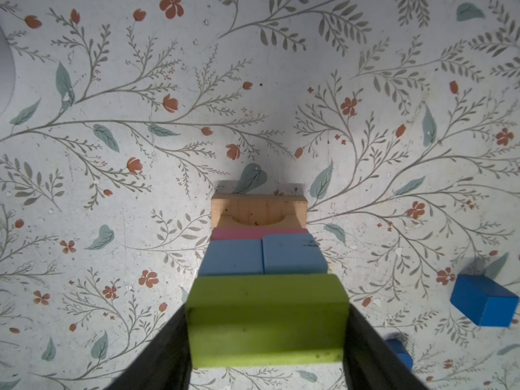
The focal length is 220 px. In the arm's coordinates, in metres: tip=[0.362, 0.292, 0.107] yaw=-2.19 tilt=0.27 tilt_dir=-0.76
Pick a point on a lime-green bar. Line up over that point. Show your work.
Lime-green bar: pixel (266, 337)
Going straight down, the gripper lands at: (267, 315)
Offset right in the picture ≈ -0.001 m
Offset up in the picture ≈ 0.001 m
Picture right, in the arm's axes = (cos(yaw), sin(yaw)) = (cos(-2.19), sin(-2.19)) = (-0.580, -0.814)
Picture up, in the arm's axes = (-sin(yaw), cos(yaw)) = (0.814, -0.580)
Move = offset right * picture right + offset up * picture up = -0.001 * (-0.580, -0.814) + 0.001 * (0.814, -0.580) = (0.001, 0.000) m
New position = tip + move = (0.362, 0.292) + (0.001, 0.000) = (0.363, 0.292) m
Length of the move = sqrt(0.001^2 + 0.000^2) = 0.001 m
Lined up to begin with (within 0.02 m)? 0.001 < 0.02, so yes
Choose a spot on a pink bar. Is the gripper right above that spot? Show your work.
Pink bar: pixel (258, 232)
Going straight down, the gripper lands at: (267, 315)
Offset right in the picture ≈ -0.004 m
Offset up in the picture ≈ 0.017 m
Picture right, in the arm's axes = (cos(yaw), sin(yaw)) = (cos(-2.19), sin(-2.19)) = (-0.580, -0.814)
Picture up, in the arm's axes = (-sin(yaw), cos(yaw)) = (0.814, -0.580)
Move = offset right * picture right + offset up * picture up = -0.004 * (-0.580, -0.814) + 0.017 * (0.814, -0.580) = (0.016, -0.007) m
New position = tip + move = (0.362, 0.292) + (0.016, -0.007) = (0.378, 0.285) m
Length of the move = sqrt(0.016^2 + (-0.007)^2) = 0.017 m
Lined up (within 0.02 m)? 0.017 < 0.02, so yes
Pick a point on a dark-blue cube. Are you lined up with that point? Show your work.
Dark-blue cube: pixel (484, 305)
Going straight down, the gripper lands at: (267, 315)
Offset right in the picture ≈ 0.191 m
Offset up in the picture ≈ -0.061 m (measured in the arm's xy plane; from this camera angle, the point appears above the landing spot)
Picture right, in the arm's axes = (cos(yaw), sin(yaw)) = (cos(-2.19), sin(-2.19)) = (-0.580, -0.814)
Picture up, in the arm's axes = (-sin(yaw), cos(yaw)) = (0.814, -0.580)
Move = offset right * picture right + offset up * picture up = 0.191 * (-0.580, -0.814) + (-0.061) * (0.814, -0.580) = (-0.160, -0.120) m
New position = tip + move = (0.362, 0.292) + (-0.160, -0.120) = (0.202, 0.172) m
Length of the move = sqrt((-0.160)^2 + (-0.120)^2) = 0.200 m
Lined up (within 0.02 m)? 0.200 >= 0.02, so no
